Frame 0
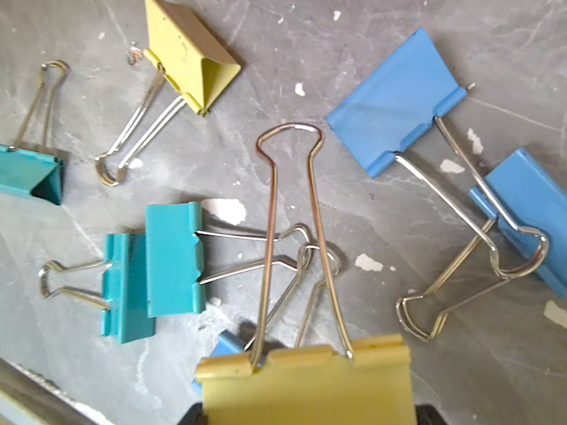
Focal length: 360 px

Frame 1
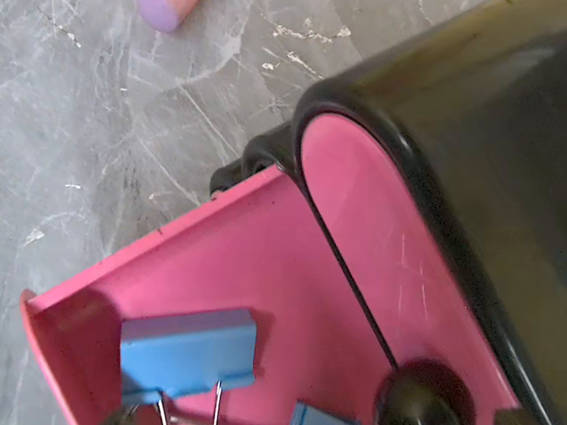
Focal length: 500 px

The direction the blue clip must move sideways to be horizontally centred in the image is right.
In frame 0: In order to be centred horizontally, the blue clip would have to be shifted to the left.
